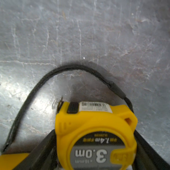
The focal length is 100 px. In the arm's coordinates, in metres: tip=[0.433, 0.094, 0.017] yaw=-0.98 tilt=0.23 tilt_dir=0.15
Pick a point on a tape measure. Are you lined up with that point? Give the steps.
Tape measure: at (97, 125)
Where the gripper would land: (93, 136)
Gap right in the picture: about 0.000 m
Gap up in the picture: about 0.032 m
Picture right, in the arm's axes = (cos(yaw), sin(yaw)) = (cos(-0.98), sin(-0.98)) = (0.557, -0.830)
Picture up, in the arm's axes = (-sin(yaw), cos(yaw)) = (0.830, 0.557)
Move = gap right * picture right + gap up * picture up = 0.000 * (0.557, -0.830) + 0.032 * (0.830, 0.557) = (0.027, 0.018) m
New position = tip + move = (0.433, 0.094) + (0.027, 0.018) = (0.460, 0.112) m
Distance to move = sqrt(0.027^2 + 0.018^2) = 0.032 m
Lined up (within 0.02 m)? 0.032 >= 0.02, so no
